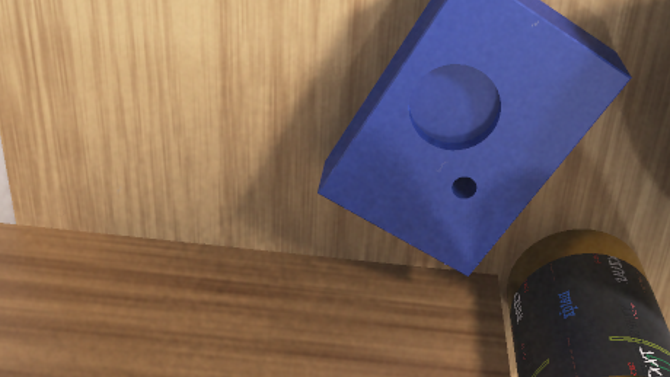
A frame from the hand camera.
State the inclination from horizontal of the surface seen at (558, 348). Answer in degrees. 90
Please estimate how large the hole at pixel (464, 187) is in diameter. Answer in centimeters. 0.7
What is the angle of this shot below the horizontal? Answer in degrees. 61
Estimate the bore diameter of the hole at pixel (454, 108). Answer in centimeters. 2.5
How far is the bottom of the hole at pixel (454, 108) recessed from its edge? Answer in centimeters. 0.5
